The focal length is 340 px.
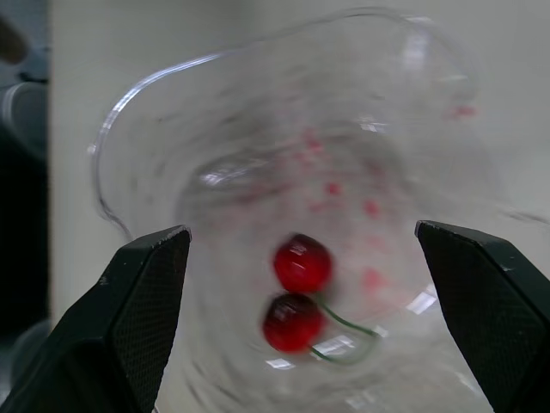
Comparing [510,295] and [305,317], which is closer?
[510,295]

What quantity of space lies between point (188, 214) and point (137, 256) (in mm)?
118

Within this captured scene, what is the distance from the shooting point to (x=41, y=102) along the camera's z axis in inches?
8.02

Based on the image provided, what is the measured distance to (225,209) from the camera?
0.189 metres

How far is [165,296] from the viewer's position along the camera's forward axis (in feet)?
0.260

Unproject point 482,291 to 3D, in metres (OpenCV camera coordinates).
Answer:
(0.044, 0.018, 0.070)

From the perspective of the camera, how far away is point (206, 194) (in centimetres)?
19.0

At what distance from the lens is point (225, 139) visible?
0.641ft

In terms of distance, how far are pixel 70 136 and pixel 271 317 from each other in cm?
15.4

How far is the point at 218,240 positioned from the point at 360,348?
0.306 ft

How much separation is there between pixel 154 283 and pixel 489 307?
7.0 cm

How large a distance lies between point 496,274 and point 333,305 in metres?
0.118

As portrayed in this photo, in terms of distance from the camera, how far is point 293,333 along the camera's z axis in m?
0.159

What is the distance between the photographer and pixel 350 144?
0.644 feet

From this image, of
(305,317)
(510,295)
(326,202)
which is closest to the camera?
(510,295)

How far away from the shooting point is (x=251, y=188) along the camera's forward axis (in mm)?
191

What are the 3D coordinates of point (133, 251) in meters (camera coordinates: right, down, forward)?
(-0.031, 0.010, 0.073)

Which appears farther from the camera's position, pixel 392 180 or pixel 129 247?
pixel 392 180

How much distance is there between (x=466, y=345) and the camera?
0.249 ft

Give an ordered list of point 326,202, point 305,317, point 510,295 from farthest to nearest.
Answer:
point 326,202, point 305,317, point 510,295

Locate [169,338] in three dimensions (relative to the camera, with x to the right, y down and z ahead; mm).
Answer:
(-25, 32, 81)

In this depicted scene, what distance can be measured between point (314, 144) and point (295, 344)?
109mm
